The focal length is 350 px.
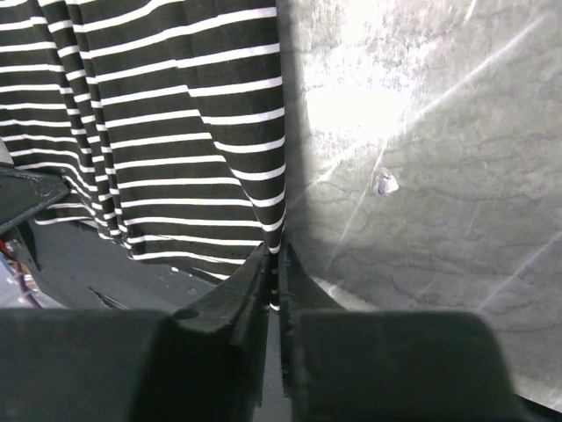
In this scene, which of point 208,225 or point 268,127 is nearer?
point 268,127

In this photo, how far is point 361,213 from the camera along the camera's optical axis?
0.122 m

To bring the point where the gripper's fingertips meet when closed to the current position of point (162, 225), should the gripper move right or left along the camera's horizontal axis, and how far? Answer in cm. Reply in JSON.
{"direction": "left", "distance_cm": 5.9}

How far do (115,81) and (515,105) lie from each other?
148 millimetres

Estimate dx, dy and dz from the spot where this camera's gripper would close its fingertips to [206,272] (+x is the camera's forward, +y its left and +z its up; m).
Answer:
(0.032, 0.037, -0.015)

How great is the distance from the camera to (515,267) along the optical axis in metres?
0.102

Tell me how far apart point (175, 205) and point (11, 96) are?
0.129 meters

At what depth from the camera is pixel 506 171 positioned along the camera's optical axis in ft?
0.300

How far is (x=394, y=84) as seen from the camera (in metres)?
0.097

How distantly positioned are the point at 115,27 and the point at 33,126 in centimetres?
11.2

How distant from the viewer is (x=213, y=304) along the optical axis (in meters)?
0.083

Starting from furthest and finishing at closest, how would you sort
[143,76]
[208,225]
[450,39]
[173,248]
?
[173,248] > [208,225] > [143,76] > [450,39]

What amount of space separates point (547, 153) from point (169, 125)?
0.130 m

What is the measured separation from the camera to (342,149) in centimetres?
11.5

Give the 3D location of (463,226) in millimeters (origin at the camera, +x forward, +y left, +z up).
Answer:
(105, -53, -5)

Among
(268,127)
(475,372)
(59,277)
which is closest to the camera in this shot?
(475,372)

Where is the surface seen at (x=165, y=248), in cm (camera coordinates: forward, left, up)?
(18.5, 6.6, -2.1)

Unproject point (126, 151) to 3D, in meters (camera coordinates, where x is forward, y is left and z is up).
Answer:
(0.164, 0.077, 0.027)

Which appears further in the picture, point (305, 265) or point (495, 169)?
point (305, 265)

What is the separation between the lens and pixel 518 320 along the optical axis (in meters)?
0.109

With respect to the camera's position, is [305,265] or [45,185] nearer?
[305,265]

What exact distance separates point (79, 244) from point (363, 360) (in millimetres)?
297

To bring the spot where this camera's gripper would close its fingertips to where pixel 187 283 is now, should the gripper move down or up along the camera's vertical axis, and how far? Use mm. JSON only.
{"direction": "down", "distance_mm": 27}

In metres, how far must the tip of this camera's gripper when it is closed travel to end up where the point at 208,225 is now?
0.035

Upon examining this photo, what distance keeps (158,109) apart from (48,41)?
7.0 cm

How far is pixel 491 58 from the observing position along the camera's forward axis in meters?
0.082

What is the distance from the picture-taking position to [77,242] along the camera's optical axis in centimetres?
27.2
